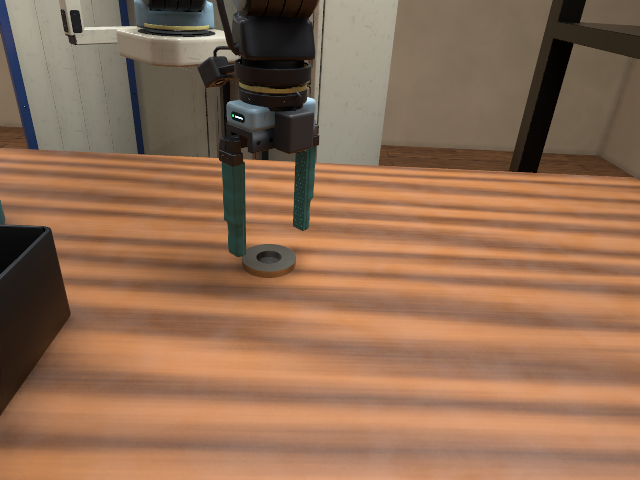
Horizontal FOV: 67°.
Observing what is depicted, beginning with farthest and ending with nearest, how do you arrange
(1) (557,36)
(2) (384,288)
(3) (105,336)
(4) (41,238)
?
(1) (557,36) > (2) (384,288) > (3) (105,336) > (4) (41,238)

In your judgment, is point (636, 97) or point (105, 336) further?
point (636, 97)

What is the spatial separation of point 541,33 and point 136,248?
375.4 centimetres

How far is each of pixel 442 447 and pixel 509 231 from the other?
38.4 cm

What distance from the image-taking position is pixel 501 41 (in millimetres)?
3499

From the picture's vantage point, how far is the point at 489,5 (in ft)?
11.103

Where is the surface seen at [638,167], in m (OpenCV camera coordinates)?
(2.290, -0.521, 3.468)

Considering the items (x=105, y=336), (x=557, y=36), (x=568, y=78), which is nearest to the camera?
(x=105, y=336)

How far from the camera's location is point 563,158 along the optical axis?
3.806 m

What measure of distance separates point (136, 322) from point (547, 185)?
681 mm

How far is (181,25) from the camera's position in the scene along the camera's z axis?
36.57 inches

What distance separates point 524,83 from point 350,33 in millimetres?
3147

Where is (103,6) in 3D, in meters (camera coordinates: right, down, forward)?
(-0.587, -0.633, 1.308)

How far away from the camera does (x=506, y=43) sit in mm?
3506

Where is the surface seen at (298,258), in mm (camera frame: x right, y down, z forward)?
(-25, 21, 550)

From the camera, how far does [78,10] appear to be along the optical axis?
39.43 inches

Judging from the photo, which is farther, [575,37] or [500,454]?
[575,37]

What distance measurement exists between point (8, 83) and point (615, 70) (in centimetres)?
451.4

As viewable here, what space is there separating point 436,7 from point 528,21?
676 mm

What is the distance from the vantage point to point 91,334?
41.7 cm

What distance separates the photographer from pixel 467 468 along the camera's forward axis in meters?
0.322

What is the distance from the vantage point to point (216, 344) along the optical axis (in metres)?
0.415

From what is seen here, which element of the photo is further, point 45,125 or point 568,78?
point 568,78
